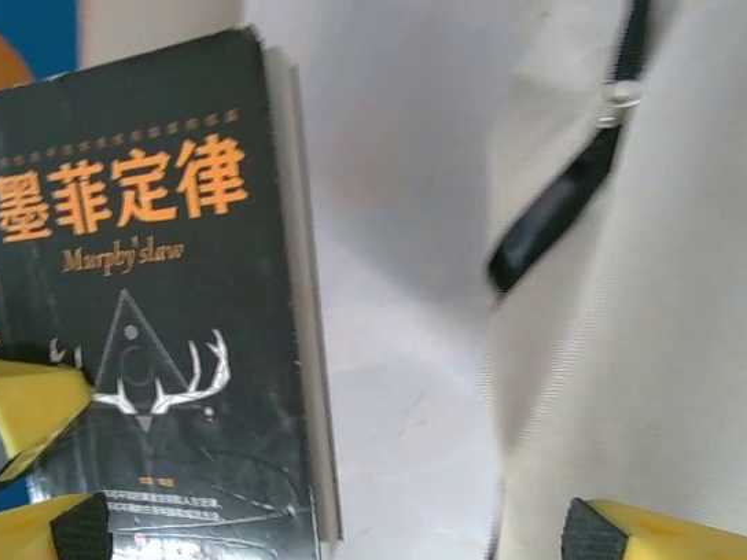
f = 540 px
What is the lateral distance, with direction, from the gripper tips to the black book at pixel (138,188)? 7.5 centimeters left
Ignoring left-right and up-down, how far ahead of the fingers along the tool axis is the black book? Approximately 13.5 centimeters
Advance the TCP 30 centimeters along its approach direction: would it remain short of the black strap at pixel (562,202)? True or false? False
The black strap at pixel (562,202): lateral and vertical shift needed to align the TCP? 8.8 centimeters right, then 2.3 centimeters up
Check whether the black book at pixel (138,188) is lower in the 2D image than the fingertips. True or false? False
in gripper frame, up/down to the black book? 2.9 centimeters up
